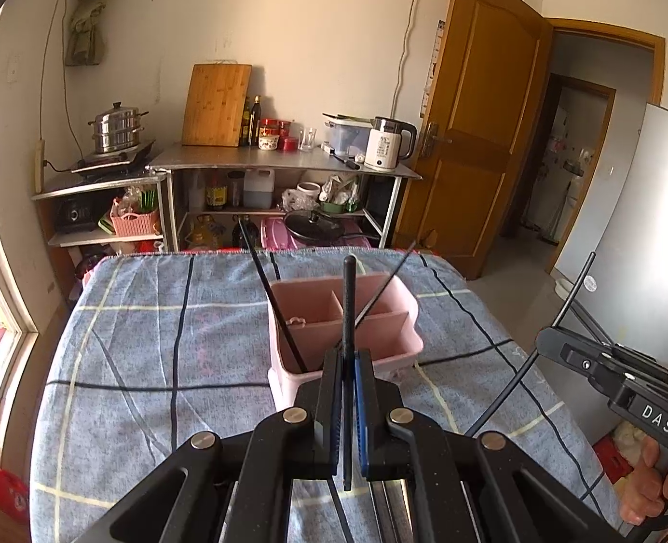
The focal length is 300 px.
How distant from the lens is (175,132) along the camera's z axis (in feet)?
4.214

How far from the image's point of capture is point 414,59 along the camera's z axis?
1352mm

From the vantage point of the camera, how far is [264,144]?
132.4cm

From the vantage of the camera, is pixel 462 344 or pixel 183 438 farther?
pixel 462 344

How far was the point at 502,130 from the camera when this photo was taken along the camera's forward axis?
1.355 metres

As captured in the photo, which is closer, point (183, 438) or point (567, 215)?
point (183, 438)

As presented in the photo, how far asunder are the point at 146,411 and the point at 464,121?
1645 millimetres

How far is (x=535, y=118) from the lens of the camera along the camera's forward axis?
134.4cm

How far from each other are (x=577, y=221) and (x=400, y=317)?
2.819 meters

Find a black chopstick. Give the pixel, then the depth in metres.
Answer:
[348, 308], 0.120 metres

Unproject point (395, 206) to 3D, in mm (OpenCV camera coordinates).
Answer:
(298, -321, 1413)

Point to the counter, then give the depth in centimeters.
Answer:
[160, 328], 38.0 centimeters

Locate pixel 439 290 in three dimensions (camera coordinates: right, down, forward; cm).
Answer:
(21.1, 3.8, 57.2)

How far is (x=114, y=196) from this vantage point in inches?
41.59

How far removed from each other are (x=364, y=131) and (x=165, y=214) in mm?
987

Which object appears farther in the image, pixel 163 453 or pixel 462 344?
pixel 462 344

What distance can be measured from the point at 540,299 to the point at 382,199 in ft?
5.304

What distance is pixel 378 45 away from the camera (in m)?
1.274

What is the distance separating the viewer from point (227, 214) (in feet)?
4.829
